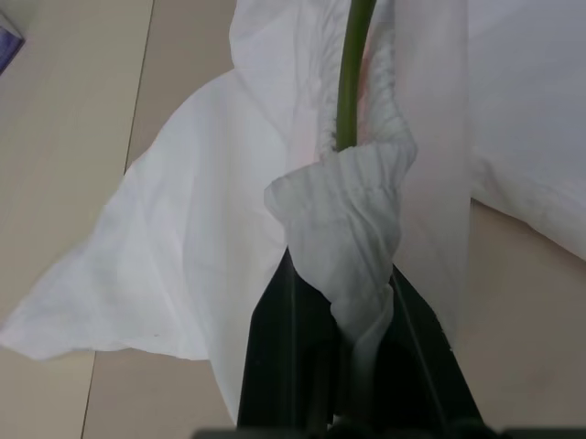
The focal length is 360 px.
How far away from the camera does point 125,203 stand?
0.22 m

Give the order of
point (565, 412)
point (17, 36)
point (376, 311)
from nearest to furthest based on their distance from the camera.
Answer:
point (376, 311)
point (565, 412)
point (17, 36)

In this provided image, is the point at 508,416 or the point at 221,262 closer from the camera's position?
the point at 508,416

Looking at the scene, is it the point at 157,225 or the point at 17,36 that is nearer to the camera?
the point at 157,225

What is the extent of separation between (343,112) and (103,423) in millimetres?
218

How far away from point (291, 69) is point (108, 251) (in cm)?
15.4

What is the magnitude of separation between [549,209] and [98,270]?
23.6 centimetres

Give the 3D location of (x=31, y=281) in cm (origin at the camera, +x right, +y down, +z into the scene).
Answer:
(-17.9, 4.2, 24.4)

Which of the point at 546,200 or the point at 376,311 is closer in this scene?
the point at 376,311

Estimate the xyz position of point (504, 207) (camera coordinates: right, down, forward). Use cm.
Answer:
(8.4, -0.5, 14.1)

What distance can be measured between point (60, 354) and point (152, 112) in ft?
0.54

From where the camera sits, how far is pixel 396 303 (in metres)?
0.06

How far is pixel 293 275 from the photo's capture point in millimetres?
65

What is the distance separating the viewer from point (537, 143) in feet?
0.46

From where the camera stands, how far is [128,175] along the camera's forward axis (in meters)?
0.23

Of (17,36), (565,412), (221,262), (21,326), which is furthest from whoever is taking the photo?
(17,36)

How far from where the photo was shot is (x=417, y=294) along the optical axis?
64 millimetres

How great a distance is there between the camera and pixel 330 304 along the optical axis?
6.1 centimetres

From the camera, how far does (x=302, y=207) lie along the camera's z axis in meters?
0.06

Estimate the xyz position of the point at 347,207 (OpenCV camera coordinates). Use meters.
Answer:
(0.009, -0.002, 0.060)

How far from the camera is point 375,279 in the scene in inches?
2.39
